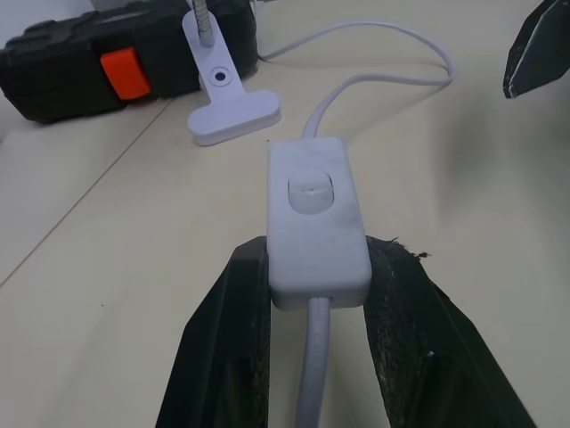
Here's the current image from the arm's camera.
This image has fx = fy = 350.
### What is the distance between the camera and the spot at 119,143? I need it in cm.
29 cm from the camera.

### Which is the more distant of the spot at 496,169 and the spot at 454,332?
The spot at 496,169 is the farther one.

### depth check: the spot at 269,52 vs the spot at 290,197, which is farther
Probably the spot at 269,52.

